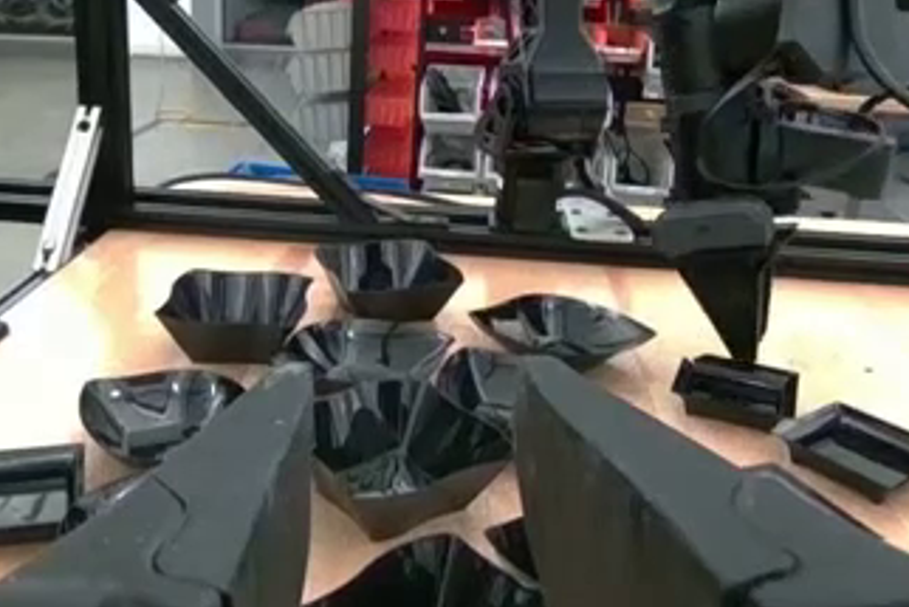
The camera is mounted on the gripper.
### What's the remaining forward stroke to the small square black plate at (851, 444) (metres)? Leave out the unit.
0.302

### Sideways distance, fingertips to the small square black plate at (851, 444) (metres)?
right: 0.257

